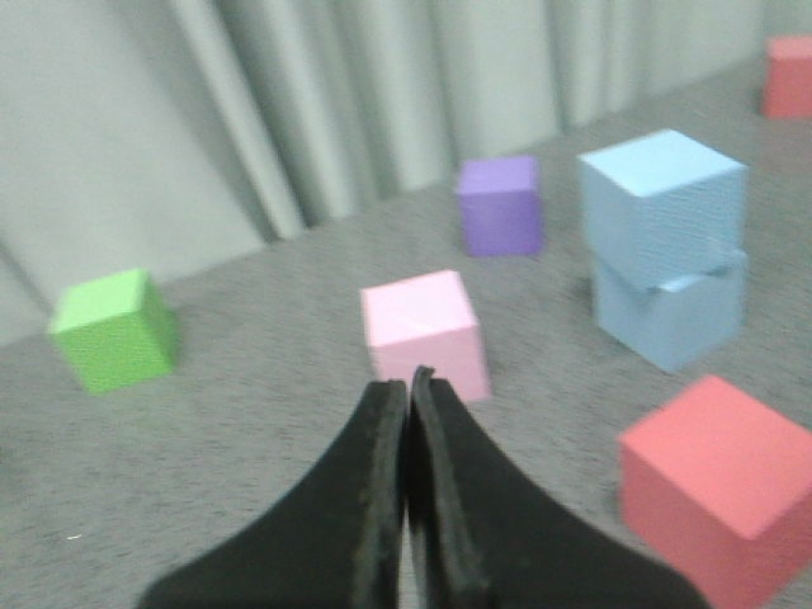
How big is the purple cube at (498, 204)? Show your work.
Physical size ≈ 8.0 cm
Edge pixels: (495, 159), (503, 254)
Size in pixels = √((503 - 495)² + (254 - 159)²) = 95 px
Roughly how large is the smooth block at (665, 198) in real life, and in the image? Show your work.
Physical size ≈ 8.4 cm
Edge pixels: (647, 136), (687, 273)
Size in pixels = √((687 - 647)² + (273 - 136)²) = 143 px
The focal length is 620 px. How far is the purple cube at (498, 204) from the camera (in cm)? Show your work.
Distance = focal length × physical size / size in pixels = 620 × 8.0 / 95 = 52.2 cm
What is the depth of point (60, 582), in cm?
33.7
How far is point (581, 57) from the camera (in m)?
0.671
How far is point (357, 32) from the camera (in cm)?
59.1
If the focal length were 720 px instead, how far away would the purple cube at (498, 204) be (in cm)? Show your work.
Distance = focal length × physical size / size in pixels = 720 × 8.0 / 95 = 60.6 cm
